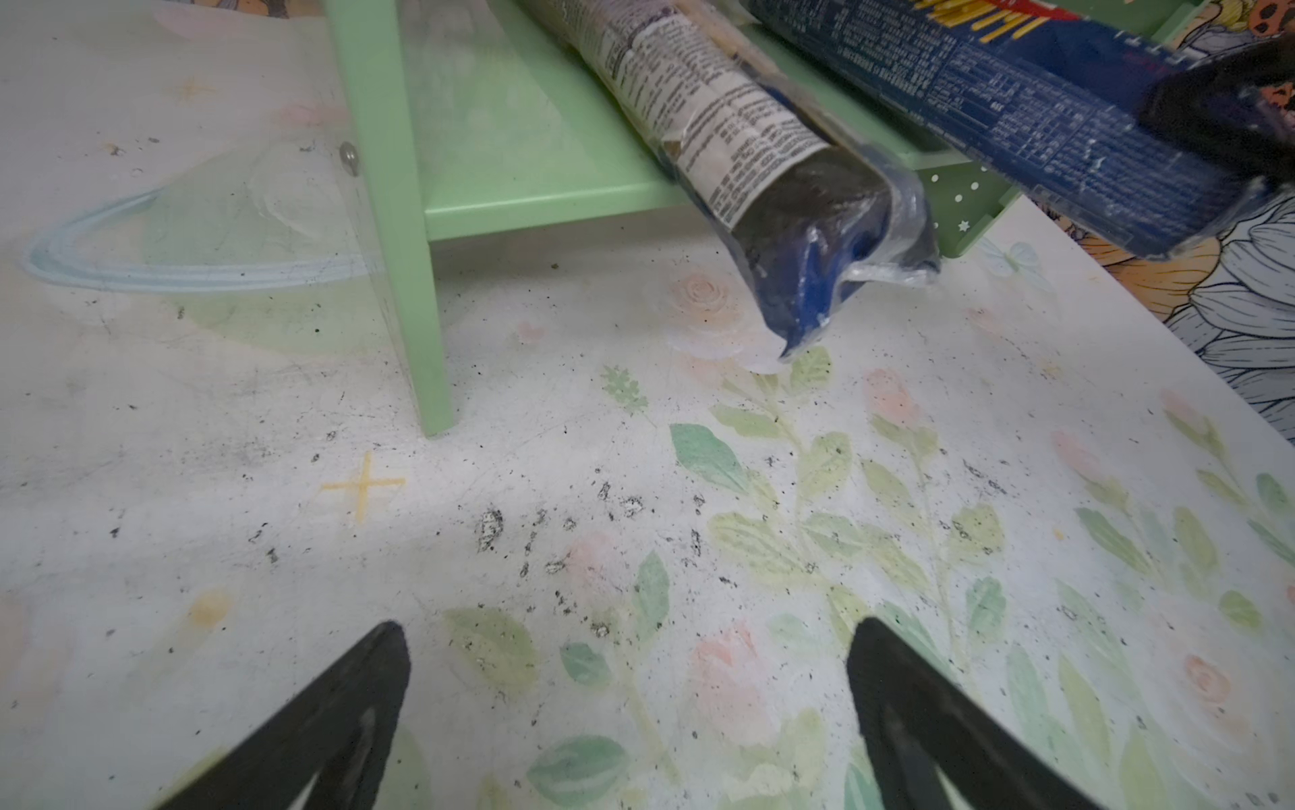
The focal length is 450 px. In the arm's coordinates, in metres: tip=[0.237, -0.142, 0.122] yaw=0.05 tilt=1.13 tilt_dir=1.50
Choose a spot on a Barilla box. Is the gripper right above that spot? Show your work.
Barilla box: at (1027, 82)
Spot straight below the gripper: (558, 707)
Gap right in the image ≈ 0.178 m
Gap up in the image ≈ 0.215 m
Image right, in the arm's axes = (cos(yaw), sin(yaw)) = (cos(0.05), sin(0.05)) = (0.999, 0.050)
Image up, in the arm's axes = (-sin(yaw), cos(yaw)) = (-0.050, 0.999)
Move = gap right × image right + gap up × image up = 0.178 × (0.999, 0.050) + 0.215 × (-0.050, 0.999) = (0.167, 0.224) m
Target = tip + move = (0.237, -0.142) + (0.167, 0.224) = (0.404, 0.082) m
Length of the move = √(0.167² + 0.224²) = 0.279 m
Lined up (within 0.02 m)? 0.279 ≥ 0.02, so no
